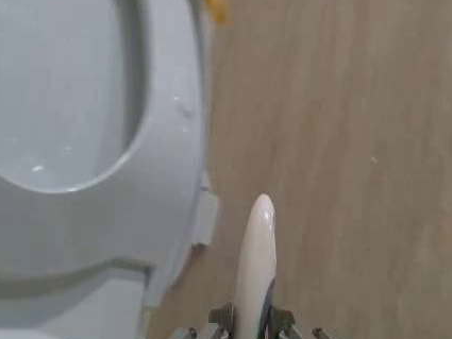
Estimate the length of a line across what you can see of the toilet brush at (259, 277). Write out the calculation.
Actual size: about 2.1 cm
Edge pixels: (237, 275), (274, 279)
Size in the image = sqrt((274 - 237)^2 + (279 - 275)^2) = 37 px
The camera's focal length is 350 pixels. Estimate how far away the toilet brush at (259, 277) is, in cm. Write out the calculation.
Depth = focal length * actual size / size in the image = 350 * 2.1 / 37 = 19.9 cm
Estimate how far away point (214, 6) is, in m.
0.486
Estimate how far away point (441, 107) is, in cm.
56.0
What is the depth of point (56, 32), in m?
0.371
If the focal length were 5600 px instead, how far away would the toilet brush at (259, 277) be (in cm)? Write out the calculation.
Depth = focal length * actual size / size in the image = 5600 * 2.1 / 37 = 317.8 cm
